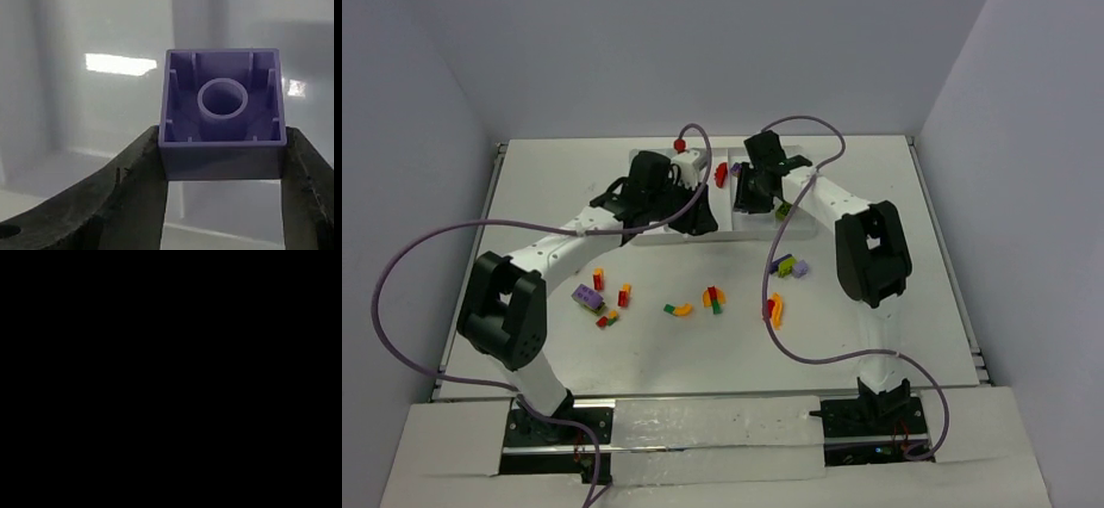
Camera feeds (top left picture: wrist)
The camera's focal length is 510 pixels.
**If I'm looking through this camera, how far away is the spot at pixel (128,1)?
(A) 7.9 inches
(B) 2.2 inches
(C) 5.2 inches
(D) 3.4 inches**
A

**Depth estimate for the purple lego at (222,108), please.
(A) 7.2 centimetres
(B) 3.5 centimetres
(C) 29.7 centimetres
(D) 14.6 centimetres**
D

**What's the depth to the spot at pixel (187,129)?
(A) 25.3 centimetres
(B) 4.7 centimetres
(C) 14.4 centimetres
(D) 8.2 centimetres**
C

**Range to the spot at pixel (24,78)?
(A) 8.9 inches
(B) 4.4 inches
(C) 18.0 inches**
A

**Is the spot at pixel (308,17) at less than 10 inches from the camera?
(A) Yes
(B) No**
A

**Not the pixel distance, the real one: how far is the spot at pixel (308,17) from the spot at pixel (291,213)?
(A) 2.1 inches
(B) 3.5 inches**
B

